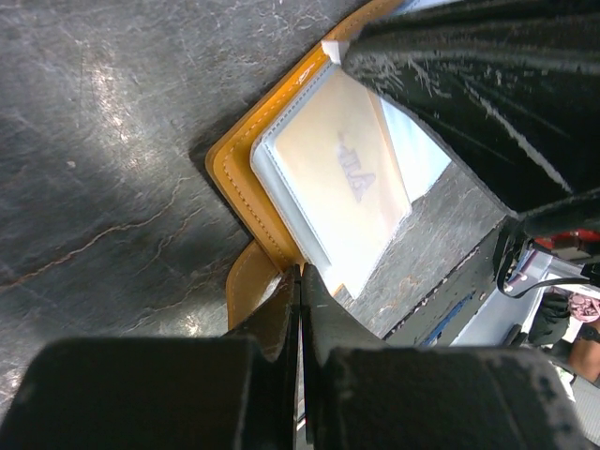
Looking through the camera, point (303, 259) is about 14.3 cm away.
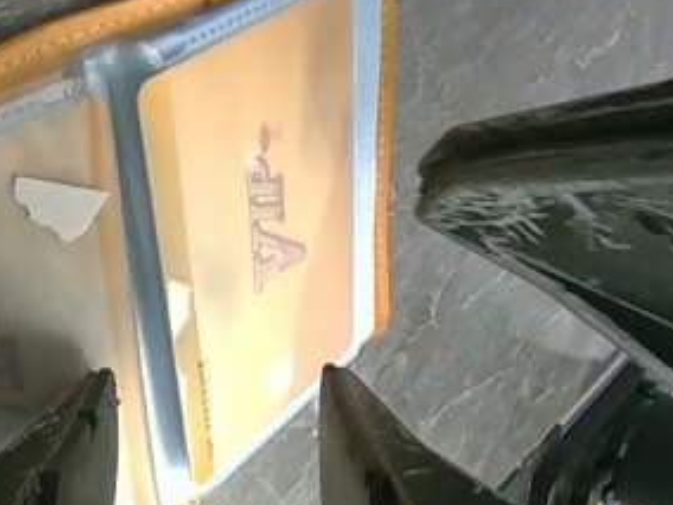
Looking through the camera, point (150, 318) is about 15.3 cm away.
